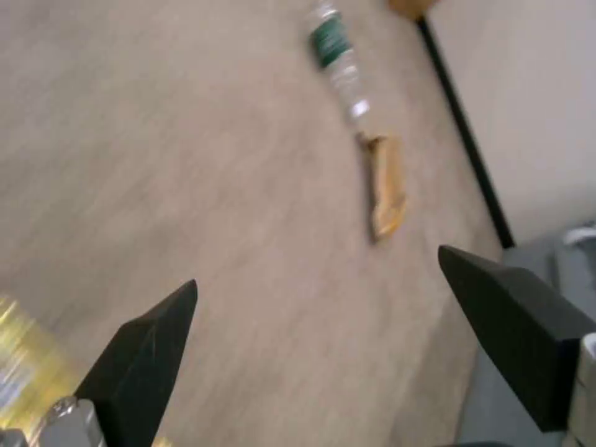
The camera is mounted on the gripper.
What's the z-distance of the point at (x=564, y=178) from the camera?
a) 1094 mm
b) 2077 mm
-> a
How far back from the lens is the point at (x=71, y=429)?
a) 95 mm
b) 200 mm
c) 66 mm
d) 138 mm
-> c
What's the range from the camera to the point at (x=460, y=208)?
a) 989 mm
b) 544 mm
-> a
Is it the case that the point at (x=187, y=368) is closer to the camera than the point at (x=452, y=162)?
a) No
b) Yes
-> b
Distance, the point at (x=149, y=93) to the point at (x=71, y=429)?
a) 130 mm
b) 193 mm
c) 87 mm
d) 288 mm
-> d
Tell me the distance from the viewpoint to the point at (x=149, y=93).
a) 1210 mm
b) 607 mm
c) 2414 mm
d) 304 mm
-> d
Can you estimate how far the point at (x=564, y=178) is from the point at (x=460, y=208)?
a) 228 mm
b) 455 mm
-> b
